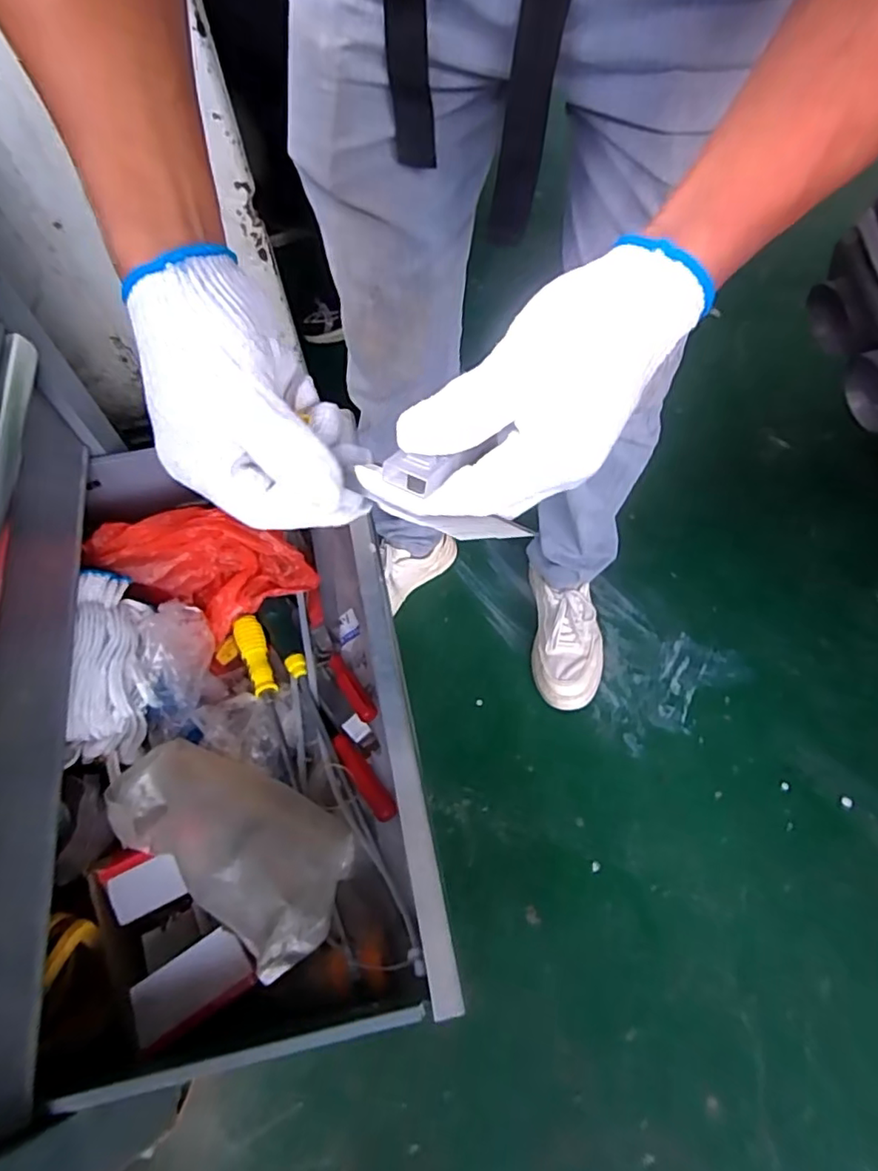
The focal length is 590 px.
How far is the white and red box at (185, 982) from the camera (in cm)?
49.2
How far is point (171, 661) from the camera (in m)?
0.575
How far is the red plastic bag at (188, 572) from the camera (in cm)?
67.9
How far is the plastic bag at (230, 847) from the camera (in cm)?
51.7
